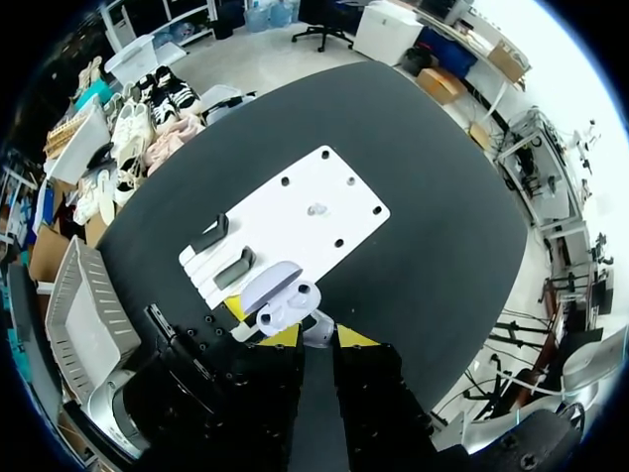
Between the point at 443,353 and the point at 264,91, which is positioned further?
the point at 264,91

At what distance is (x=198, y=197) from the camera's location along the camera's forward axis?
30.0 centimetres

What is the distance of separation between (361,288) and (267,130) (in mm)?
311

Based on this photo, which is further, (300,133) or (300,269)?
(300,133)

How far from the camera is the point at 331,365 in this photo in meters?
0.265

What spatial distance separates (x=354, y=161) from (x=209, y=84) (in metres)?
1.812

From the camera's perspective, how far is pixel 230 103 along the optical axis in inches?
38.00

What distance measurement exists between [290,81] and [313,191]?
5.168 feet

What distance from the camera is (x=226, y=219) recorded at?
25.7 centimetres

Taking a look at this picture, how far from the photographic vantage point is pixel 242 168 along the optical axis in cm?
31.7

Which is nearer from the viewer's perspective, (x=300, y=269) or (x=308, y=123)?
(x=300, y=269)

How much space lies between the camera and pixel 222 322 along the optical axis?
13.1 cm

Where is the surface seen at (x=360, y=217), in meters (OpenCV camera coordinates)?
(0.069, -0.028, 0.308)

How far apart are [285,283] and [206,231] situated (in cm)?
21.5

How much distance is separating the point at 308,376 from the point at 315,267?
166mm

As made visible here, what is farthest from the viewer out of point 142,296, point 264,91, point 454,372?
point 264,91

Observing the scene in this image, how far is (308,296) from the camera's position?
0.449ft

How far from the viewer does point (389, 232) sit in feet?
1.037

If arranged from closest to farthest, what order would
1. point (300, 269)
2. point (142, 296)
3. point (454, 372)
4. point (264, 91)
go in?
point (300, 269) → point (142, 296) → point (454, 372) → point (264, 91)

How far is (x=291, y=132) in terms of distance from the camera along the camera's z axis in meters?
0.340

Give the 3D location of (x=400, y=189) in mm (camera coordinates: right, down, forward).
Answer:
(148, -81, 335)

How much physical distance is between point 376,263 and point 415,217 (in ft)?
0.359

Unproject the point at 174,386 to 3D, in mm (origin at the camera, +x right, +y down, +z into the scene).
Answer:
(-111, 115, 103)
